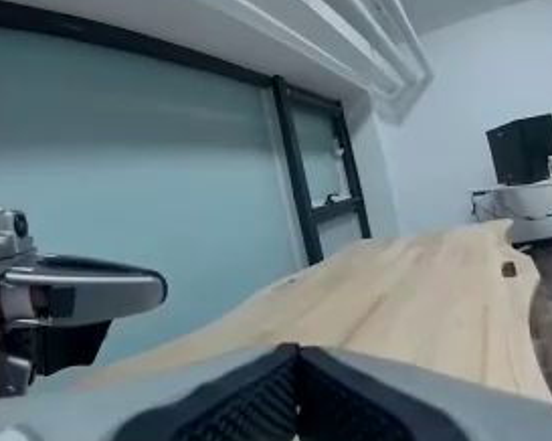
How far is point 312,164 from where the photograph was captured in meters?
2.162

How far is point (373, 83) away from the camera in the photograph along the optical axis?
8.715 feet

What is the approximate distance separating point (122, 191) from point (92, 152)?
17.2cm

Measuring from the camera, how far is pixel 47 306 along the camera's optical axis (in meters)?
0.165

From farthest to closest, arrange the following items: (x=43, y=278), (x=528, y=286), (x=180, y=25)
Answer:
1. (x=180, y=25)
2. (x=528, y=286)
3. (x=43, y=278)

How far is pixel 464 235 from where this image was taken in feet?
3.538

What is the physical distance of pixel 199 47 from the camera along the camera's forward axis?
1273mm

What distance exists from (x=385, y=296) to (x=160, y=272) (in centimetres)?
82.3

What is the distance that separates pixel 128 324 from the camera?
100.0 cm

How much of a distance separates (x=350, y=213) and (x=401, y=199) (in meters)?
0.561

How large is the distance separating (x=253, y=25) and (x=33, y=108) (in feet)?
3.057

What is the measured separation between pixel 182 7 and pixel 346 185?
6.363ft

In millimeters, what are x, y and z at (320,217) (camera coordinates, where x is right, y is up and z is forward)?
(302, 19, 2057)

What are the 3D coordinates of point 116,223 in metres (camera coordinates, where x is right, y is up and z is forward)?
(-0.562, -0.016, 1.018)

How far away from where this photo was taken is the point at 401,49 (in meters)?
2.845

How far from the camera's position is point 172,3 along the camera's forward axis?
0.921 meters

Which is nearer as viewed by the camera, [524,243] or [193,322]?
[193,322]

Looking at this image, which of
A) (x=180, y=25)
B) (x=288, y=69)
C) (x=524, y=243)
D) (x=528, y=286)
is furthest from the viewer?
(x=524, y=243)

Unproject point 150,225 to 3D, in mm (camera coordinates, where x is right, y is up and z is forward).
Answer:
(-475, -23, 1124)

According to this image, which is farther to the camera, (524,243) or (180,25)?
(524,243)

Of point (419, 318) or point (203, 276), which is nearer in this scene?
point (419, 318)

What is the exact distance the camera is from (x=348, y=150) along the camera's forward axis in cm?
254.4

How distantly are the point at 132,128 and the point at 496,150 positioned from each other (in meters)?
2.628
